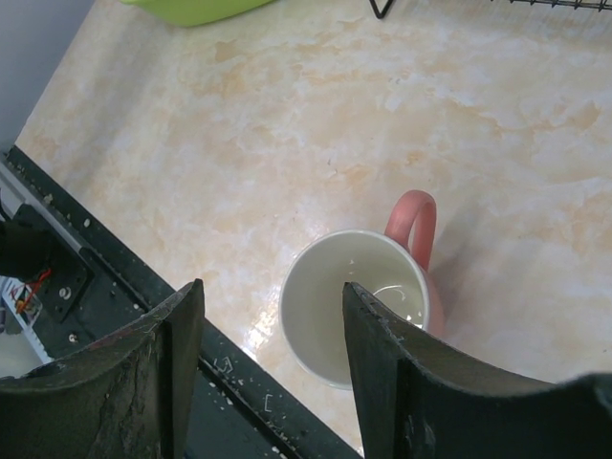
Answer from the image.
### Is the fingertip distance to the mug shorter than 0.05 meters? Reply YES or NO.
NO

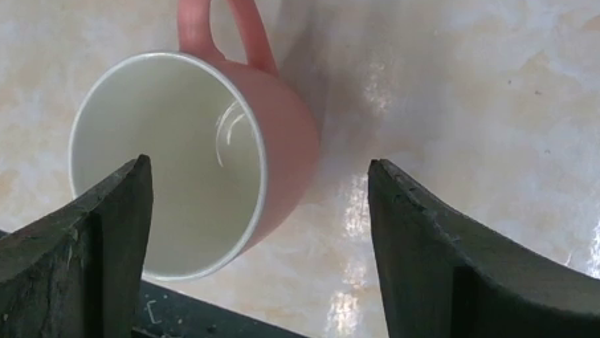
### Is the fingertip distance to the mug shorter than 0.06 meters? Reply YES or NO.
NO

